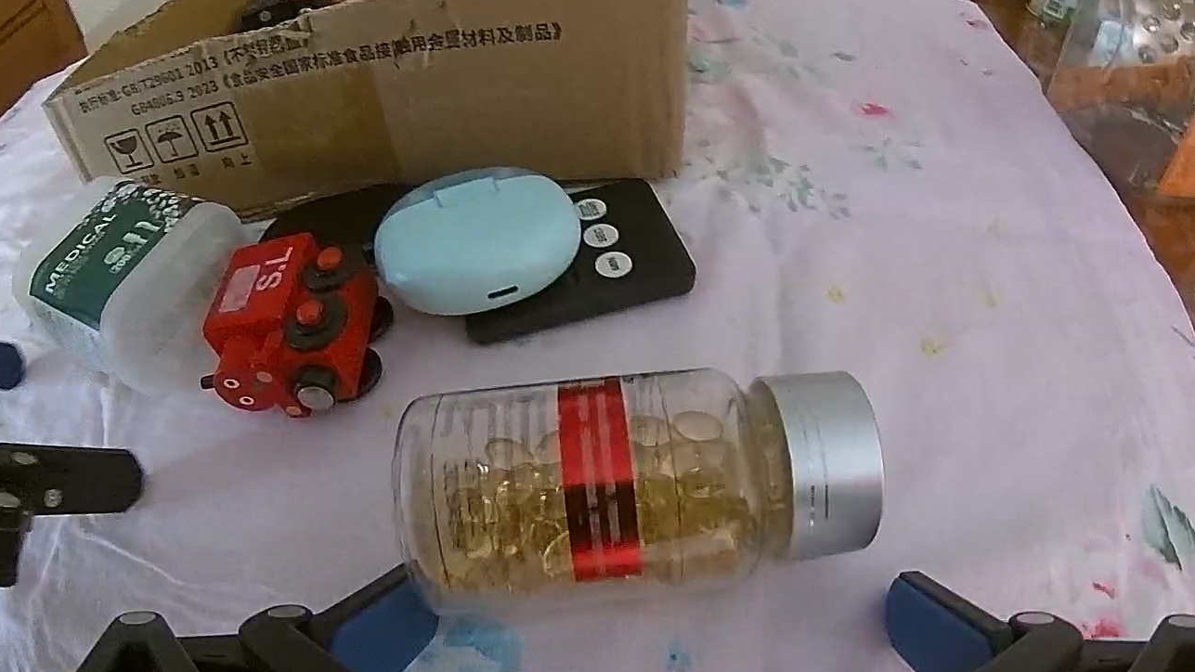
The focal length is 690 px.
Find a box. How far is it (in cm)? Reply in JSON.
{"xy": [422, 75], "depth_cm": 18.7}
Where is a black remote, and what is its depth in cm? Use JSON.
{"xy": [633, 260], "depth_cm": 19.9}
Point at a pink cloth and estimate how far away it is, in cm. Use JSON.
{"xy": [881, 201], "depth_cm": 23.4}
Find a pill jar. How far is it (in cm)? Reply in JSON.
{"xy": [675, 478], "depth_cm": 11.5}
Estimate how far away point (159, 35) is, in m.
0.22
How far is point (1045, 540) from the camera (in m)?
0.16
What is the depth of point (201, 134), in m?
0.19
